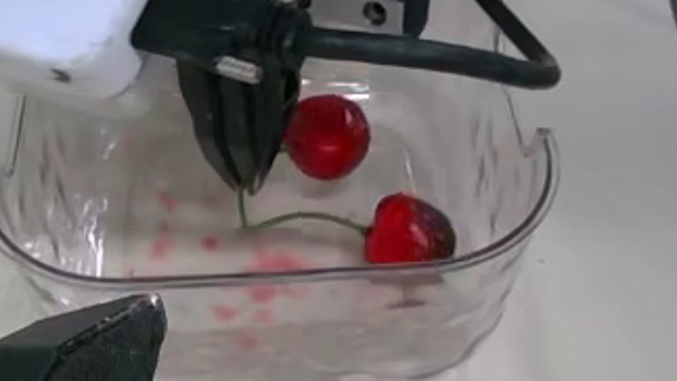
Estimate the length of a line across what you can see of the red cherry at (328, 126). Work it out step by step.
Physical size ≈ 3.0 cm
Edges: (328, 95), (328, 178)
Apparent size = 178 − 95 = 83 px
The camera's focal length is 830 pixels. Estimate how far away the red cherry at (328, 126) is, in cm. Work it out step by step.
Distance = focal length × physical size / apparent size = 830 × 3.0 / 83 = 30.0 cm
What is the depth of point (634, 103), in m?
0.345
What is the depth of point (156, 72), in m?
0.174
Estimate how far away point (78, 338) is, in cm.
8.0
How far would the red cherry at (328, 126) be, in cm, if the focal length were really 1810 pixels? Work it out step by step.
Distance = focal length × physical size / apparent size = 1810 × 3.0 / 83 = 65.4 cm
